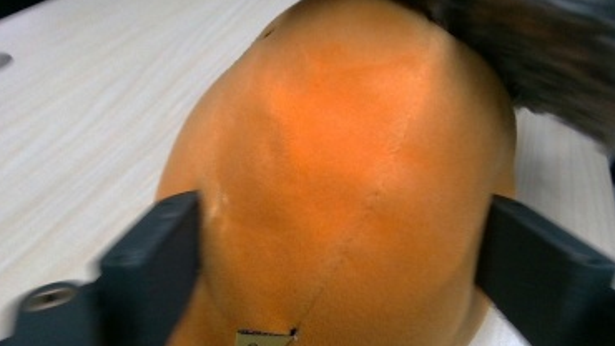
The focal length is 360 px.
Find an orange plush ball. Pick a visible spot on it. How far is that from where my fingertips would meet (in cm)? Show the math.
Where the fingertips would meet: at (333, 212), depth ≈ 11.4 cm
Orange plush ball: at (343, 155), depth ≈ 7.1 cm
Forward = object depth - fingertip depth = 7.1 - 11.4 = -4.3 cm
Right of the fingertips ≈ -0.2 cm
Down from the fingertips ≈ -1.4 cm
Distance = sqrt(forward^2 + right^2 + down^2) = sqrt((-4.3)^2 + (-0.2)^2 + (-1.4)^2) = 4.5 cm
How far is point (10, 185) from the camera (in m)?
0.229
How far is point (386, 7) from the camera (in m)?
0.082
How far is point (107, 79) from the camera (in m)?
0.314
